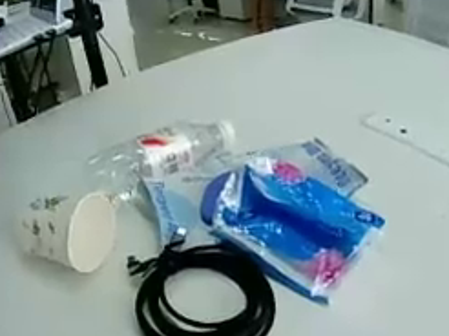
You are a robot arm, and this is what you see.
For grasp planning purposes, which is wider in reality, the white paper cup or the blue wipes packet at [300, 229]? blue wipes packet
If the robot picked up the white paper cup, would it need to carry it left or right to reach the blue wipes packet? right
